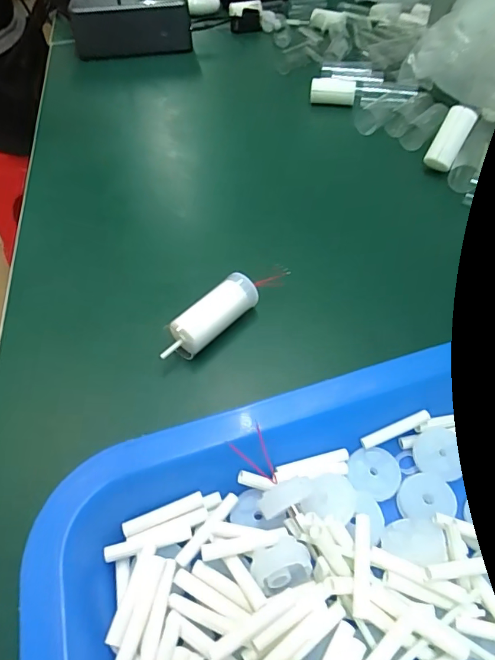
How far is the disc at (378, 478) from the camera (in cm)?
17.7
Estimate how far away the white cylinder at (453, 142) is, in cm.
32.8
